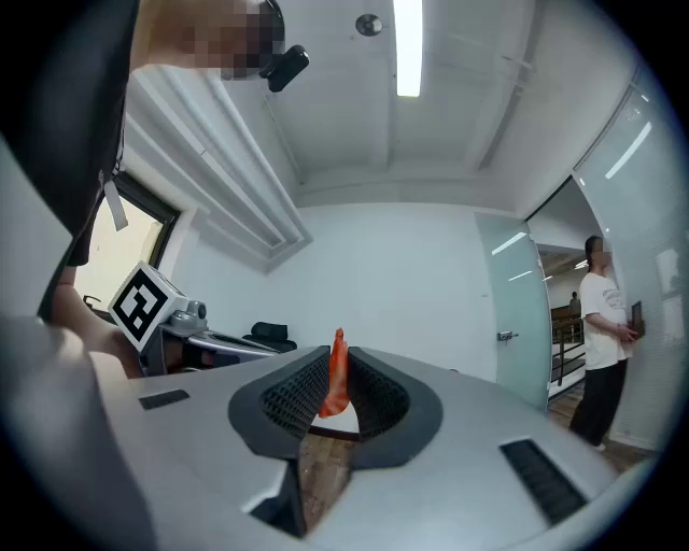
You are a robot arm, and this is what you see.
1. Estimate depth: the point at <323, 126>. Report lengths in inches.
64.6 in
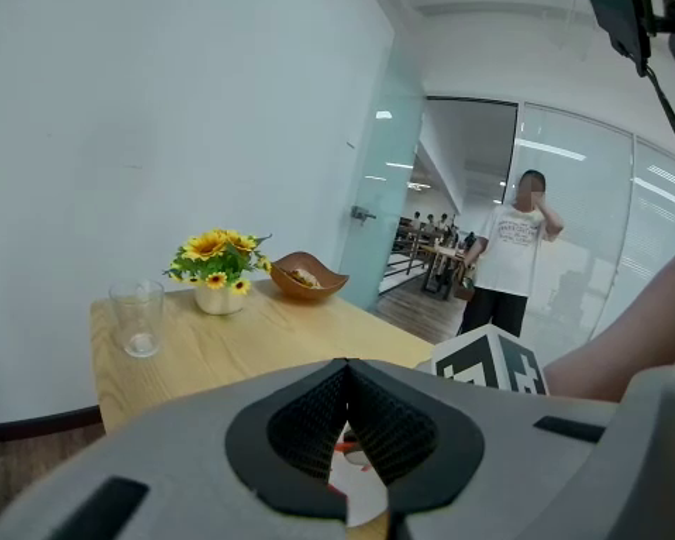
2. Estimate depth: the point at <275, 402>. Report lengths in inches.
2.7 in
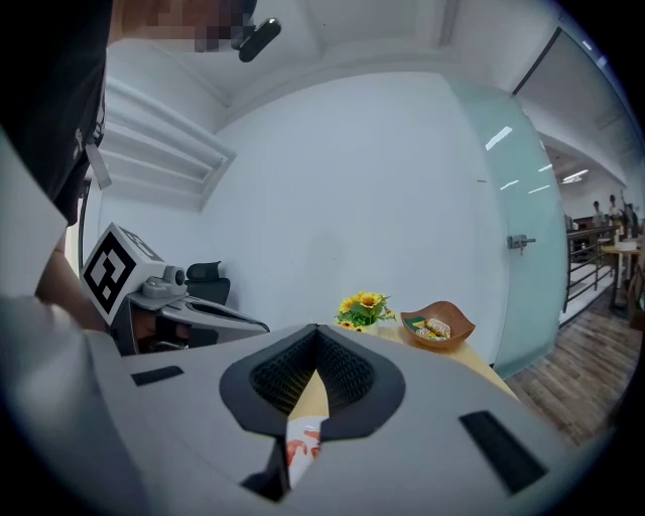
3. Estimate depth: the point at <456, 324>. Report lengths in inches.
15.2 in
